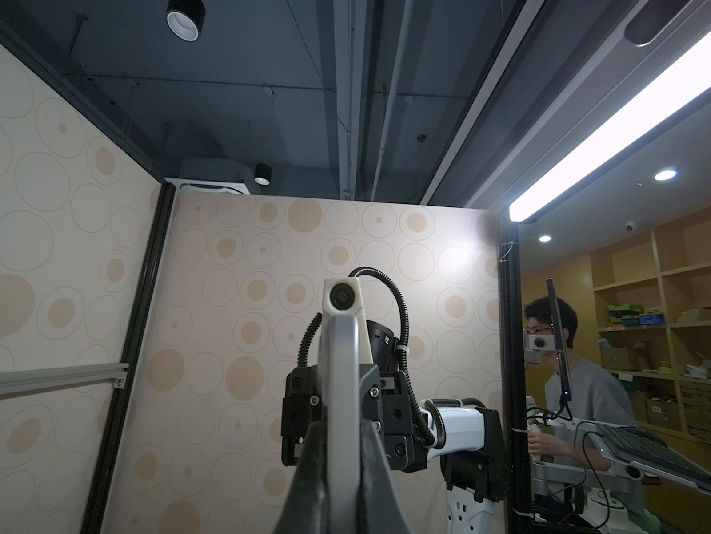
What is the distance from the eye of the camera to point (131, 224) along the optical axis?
2.550ft

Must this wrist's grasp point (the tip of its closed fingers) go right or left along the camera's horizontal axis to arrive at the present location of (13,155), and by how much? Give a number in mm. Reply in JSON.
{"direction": "left", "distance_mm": 598}

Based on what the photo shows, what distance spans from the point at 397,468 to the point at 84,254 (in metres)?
0.79

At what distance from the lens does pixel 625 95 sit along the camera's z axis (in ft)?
1.59

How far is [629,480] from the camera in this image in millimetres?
719

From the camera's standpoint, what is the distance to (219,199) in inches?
36.27

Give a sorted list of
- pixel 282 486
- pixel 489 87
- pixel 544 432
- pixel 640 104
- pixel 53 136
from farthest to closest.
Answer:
pixel 489 87, pixel 544 432, pixel 282 486, pixel 53 136, pixel 640 104

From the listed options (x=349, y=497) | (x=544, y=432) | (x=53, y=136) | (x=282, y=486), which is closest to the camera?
(x=349, y=497)

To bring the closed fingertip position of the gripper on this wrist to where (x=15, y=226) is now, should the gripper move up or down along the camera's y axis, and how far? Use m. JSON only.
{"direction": "up", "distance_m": 0.120}

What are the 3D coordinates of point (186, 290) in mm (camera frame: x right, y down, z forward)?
(-495, 63, 846)

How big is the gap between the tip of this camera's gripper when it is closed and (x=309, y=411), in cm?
15.1

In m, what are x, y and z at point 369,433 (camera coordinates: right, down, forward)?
(0.004, 0.045, 0.086)

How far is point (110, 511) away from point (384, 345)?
894 mm

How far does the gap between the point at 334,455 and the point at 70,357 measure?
2.794 feet

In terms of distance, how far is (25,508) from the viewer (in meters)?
0.55

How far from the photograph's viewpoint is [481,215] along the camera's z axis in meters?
0.92

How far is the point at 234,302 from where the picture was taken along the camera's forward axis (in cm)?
84.1

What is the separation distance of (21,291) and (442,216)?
987mm

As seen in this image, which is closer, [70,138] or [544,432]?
[70,138]

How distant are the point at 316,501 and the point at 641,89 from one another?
2.128 feet

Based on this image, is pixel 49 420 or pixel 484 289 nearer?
pixel 49 420

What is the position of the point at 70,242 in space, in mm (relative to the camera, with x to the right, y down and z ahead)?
(-617, -49, 610)

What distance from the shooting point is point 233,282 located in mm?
854

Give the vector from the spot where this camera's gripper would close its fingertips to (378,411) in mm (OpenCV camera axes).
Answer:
(22, 48, 127)

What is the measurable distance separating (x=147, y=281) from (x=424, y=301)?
0.79 metres

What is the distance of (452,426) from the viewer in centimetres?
42.7

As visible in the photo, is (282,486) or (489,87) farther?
(489,87)
